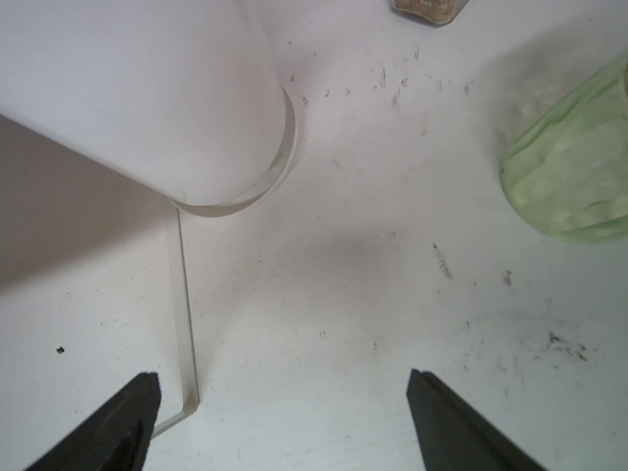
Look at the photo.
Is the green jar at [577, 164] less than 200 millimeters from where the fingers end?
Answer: yep
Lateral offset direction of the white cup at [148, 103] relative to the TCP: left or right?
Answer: left
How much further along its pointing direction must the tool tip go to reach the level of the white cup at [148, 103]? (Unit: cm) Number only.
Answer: 4
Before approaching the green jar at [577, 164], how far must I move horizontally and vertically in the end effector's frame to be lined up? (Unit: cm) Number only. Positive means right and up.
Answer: (13, 6)
